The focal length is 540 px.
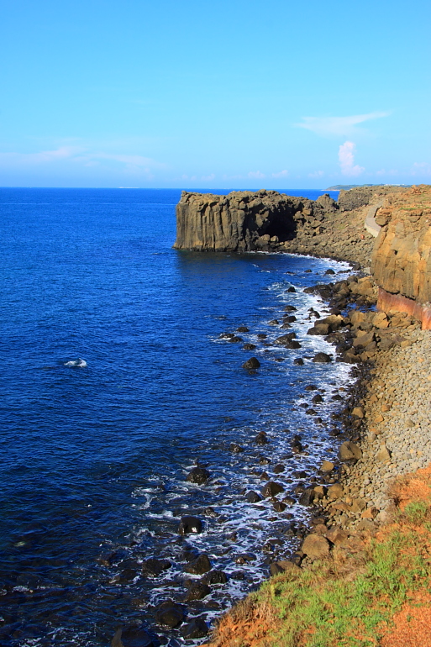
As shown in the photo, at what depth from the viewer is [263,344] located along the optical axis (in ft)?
165

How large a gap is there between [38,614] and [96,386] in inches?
829

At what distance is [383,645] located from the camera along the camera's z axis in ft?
51.1

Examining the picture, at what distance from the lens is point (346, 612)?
16938 millimetres

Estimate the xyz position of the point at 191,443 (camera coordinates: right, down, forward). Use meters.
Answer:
(-1.44, 7.08, 31.81)

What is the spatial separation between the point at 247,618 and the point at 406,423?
16081 millimetres

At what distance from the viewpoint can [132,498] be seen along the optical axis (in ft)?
87.1

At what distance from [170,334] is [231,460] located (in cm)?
2481

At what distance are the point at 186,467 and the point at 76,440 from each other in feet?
23.5

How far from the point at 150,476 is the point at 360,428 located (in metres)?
12.8

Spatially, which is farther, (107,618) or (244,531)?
(244,531)

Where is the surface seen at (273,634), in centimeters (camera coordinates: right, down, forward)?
(179, 962, 1664)

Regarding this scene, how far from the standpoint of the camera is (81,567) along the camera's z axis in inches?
867

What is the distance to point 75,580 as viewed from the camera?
21.3 m

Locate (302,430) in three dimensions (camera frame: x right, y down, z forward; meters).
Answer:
(5.41, 6.64, 33.34)

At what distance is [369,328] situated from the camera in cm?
4903

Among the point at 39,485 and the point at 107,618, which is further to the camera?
the point at 39,485

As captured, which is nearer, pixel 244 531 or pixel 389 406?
pixel 244 531

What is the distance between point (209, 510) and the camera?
84.0 feet

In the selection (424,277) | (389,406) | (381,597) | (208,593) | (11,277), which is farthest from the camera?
(11,277)

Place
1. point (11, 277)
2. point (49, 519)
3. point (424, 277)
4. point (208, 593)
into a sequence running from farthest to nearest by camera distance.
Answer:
point (11, 277), point (424, 277), point (49, 519), point (208, 593)

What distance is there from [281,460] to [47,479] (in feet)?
41.2

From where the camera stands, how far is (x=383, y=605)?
17078 mm
